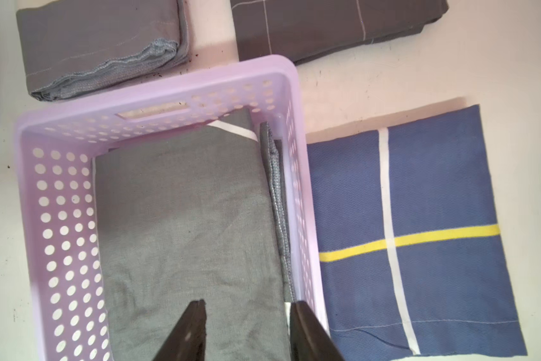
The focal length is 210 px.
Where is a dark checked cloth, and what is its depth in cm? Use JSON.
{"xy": [320, 23], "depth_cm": 21.6}
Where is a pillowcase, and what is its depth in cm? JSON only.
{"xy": [181, 216], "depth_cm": 22.4}
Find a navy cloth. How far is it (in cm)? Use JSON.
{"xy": [437, 186], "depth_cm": 19.9}
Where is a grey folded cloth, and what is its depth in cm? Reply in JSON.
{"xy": [102, 43], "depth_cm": 24.7}
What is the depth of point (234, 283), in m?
0.217
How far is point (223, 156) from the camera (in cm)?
21.6
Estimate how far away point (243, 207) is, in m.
0.212
